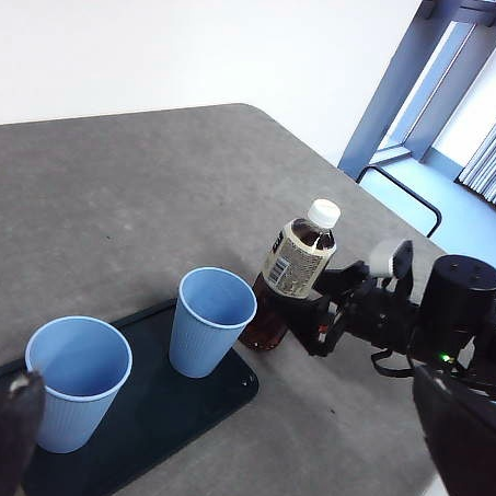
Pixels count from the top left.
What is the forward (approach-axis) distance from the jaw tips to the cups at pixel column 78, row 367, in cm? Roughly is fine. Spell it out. twenty-nine centimetres
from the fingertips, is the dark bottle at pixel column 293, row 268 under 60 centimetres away yes
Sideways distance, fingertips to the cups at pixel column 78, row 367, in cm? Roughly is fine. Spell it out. left fourteen centimetres
